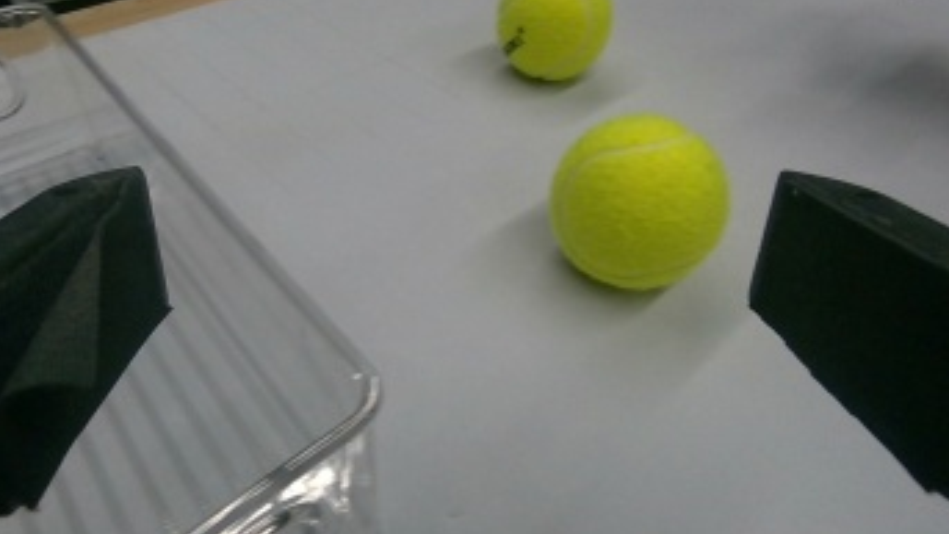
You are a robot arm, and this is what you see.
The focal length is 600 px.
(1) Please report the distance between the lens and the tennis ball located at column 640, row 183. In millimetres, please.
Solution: About 203 millimetres.
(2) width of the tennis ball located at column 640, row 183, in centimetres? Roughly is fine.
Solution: I'd put it at 6 centimetres.
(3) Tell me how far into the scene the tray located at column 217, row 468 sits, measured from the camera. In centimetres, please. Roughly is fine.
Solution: 18 centimetres.
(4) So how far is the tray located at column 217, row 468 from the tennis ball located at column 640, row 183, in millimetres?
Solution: Approximately 164 millimetres.
